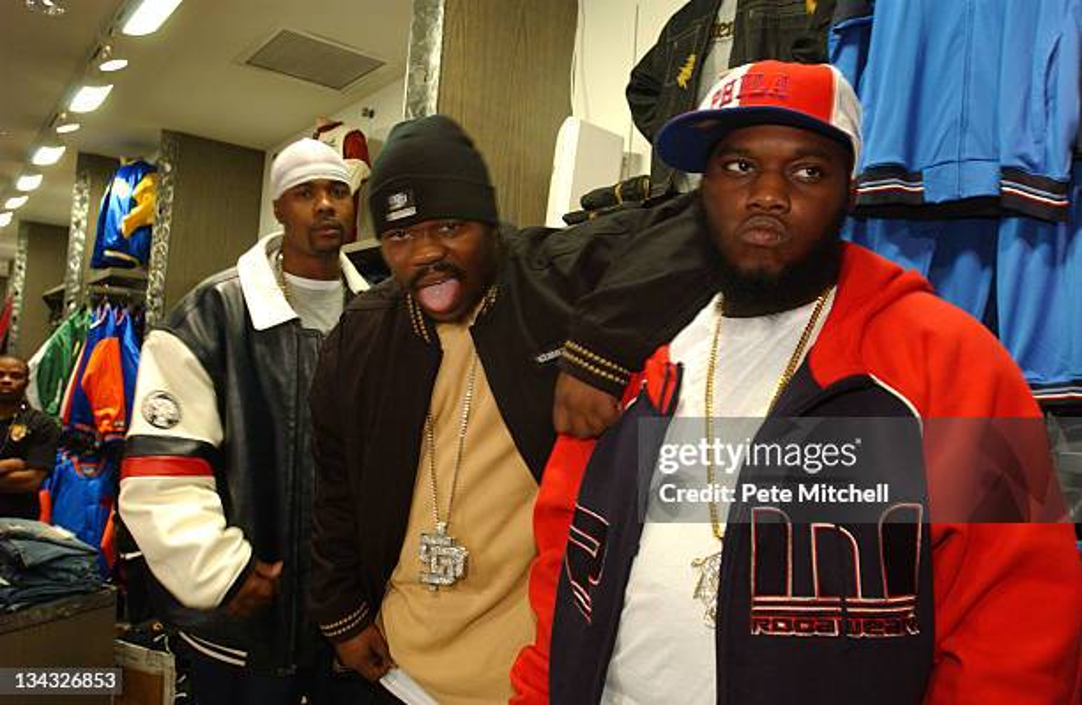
What would the silver chain necklace at pixel (441, 541) measure tip to tip?

37 cm

Find the distance between the gold chain necklace at pixel (787, 373) and the diamond pendant at pixel (708, 585).

27 cm

length the diamond pendant at pixel (708, 585) please

8 cm

What distance is the gold chain necklace at pixel (787, 373) from the camera at?

140 cm

what is distance of the red and blue baseball cap at pixel (764, 108) to the camera

139 cm

